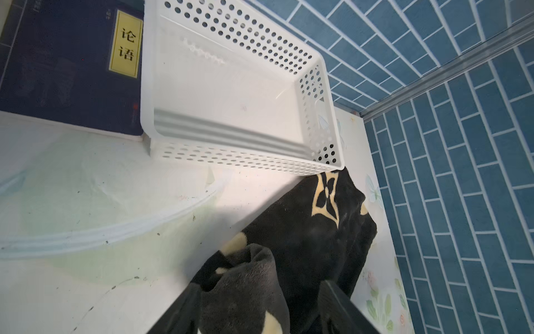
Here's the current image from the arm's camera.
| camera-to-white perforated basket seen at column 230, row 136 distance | 0.320 m |
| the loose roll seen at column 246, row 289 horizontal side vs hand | Left |
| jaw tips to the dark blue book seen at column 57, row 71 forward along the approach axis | 0.174 m |
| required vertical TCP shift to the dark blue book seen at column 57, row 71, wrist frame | 0.089 m up |
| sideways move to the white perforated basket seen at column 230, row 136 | 0.056 m to the left |
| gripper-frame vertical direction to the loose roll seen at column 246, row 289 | Down |
